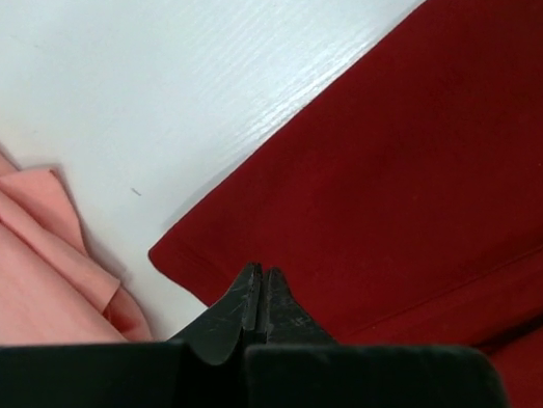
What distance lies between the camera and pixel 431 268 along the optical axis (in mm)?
196

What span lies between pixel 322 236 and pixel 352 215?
0.019 metres

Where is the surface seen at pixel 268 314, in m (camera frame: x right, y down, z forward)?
(-0.001, 0.026, 0.094)

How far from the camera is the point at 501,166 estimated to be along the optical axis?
169 millimetres

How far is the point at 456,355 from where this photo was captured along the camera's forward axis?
1.26 inches

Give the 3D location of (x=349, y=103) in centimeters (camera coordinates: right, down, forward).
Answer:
(3.4, -4.4, 18.0)

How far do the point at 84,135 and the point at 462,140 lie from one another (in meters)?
0.198

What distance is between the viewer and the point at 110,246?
0.256 m

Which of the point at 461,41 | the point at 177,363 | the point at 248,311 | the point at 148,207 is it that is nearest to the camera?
the point at 177,363

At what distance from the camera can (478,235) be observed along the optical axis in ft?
0.602

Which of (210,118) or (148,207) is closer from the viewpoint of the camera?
(210,118)

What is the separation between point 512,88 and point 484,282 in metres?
0.089

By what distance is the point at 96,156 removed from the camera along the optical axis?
0.237 meters

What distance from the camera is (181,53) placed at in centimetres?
20.2

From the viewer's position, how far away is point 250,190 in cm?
20.4

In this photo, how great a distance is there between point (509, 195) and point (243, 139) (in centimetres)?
12.5

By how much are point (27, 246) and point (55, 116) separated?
0.078 meters

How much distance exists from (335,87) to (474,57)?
0.183 feet

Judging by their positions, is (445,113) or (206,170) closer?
(445,113)

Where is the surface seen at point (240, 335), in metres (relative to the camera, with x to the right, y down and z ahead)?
(-0.006, 0.027, 0.081)

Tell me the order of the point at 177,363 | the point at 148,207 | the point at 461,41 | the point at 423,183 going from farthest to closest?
the point at 148,207
the point at 423,183
the point at 461,41
the point at 177,363

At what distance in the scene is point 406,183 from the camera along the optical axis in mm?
184

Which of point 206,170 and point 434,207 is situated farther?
point 206,170
